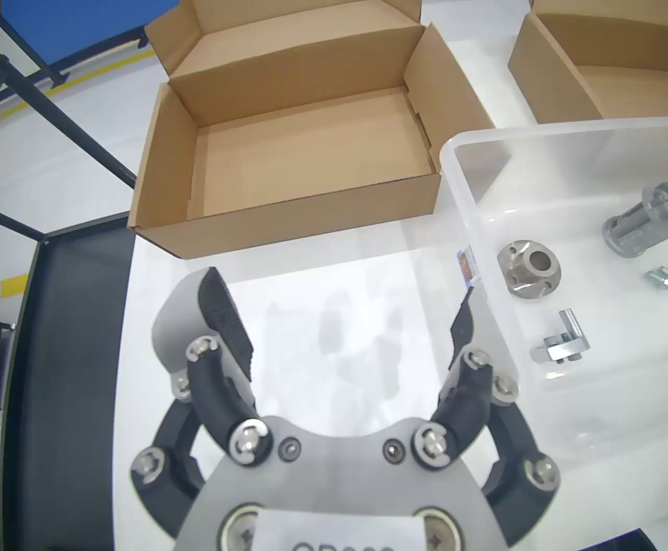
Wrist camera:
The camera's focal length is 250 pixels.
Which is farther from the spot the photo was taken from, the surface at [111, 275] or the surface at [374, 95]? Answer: surface at [111, 275]
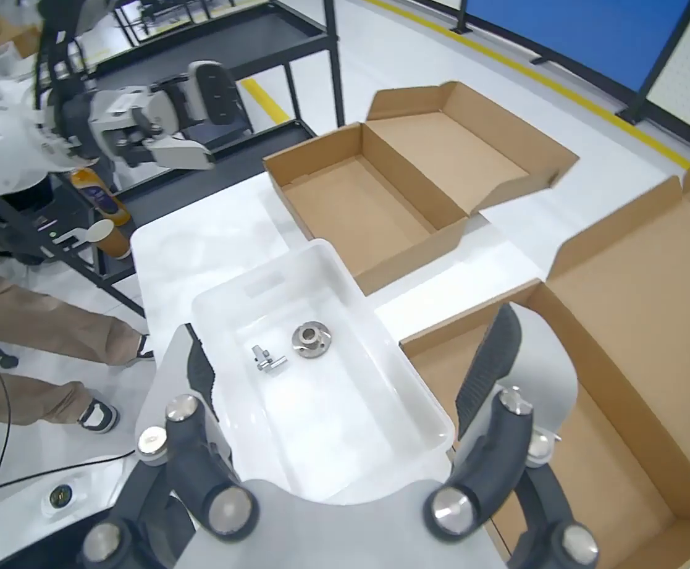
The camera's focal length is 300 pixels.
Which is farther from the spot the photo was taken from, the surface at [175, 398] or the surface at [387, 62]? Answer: surface at [387, 62]
